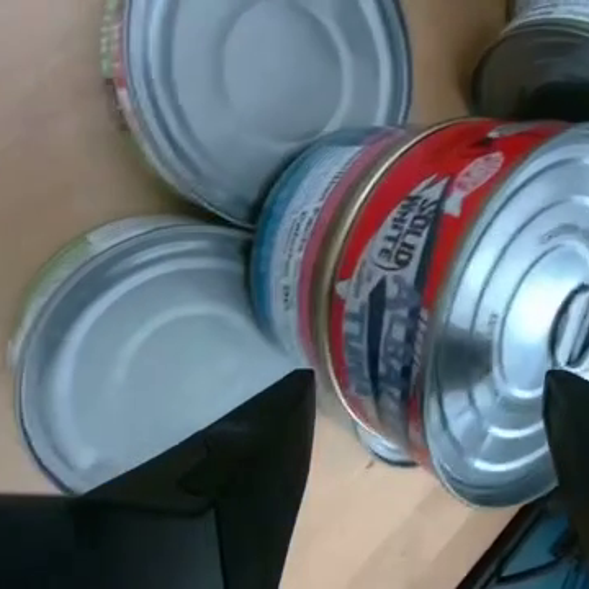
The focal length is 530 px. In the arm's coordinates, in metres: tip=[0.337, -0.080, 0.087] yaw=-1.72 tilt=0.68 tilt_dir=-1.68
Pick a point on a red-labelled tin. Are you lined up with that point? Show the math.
Red-labelled tin: pixel (494, 295)
Going straight down, the gripper lands at: (414, 390)
Offset right in the image: about 0.014 m
Offset up in the image: about 0.019 m
Image right, in the arm's axes = (cos(yaw), sin(yaw)) = (cos(-1.72), sin(-1.72)) = (-0.149, -0.989)
Image up, in the arm's axes = (-sin(yaw), cos(yaw)) = (0.989, -0.149)
Move = offset right * image right + offset up * image up = 0.014 * (-0.149, -0.989) + 0.019 * (0.989, -0.149) = (0.017, -0.017) m
Goal = tip + move = (0.337, -0.080) + (0.017, -0.017) = (0.354, -0.097) m
Length of the move = sqrt(0.017^2 + (-0.017)^2) = 0.024 m
Lined up (within 0.02 m)? 0.024 >= 0.02, so no
